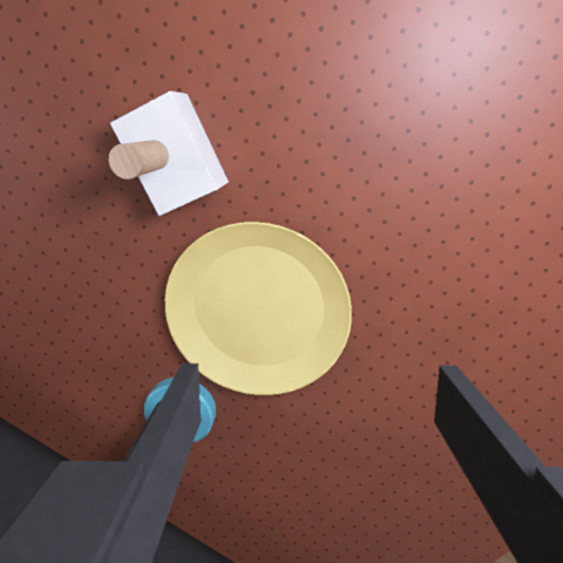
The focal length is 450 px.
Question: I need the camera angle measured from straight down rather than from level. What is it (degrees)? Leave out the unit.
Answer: 21

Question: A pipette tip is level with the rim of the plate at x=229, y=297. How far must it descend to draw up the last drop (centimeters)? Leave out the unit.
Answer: 1.6

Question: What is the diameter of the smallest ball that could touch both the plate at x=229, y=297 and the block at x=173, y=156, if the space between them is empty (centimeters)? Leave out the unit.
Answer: 3.8

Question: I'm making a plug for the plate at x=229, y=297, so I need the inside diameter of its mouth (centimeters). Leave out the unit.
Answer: 20.9

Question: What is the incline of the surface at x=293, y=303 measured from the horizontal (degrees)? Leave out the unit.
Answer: 0

